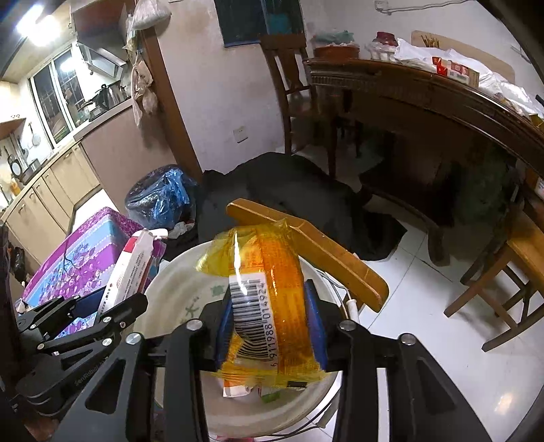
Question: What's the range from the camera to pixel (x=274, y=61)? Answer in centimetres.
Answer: 99.5 cm

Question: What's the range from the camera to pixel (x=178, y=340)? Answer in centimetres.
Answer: 6.4 cm

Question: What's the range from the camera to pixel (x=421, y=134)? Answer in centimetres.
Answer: 39.9 cm

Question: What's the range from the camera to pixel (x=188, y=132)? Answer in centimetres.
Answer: 96.0 cm

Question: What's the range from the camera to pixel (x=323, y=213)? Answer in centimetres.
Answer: 82.5 cm

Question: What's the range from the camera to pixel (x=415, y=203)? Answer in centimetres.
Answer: 74.2 cm

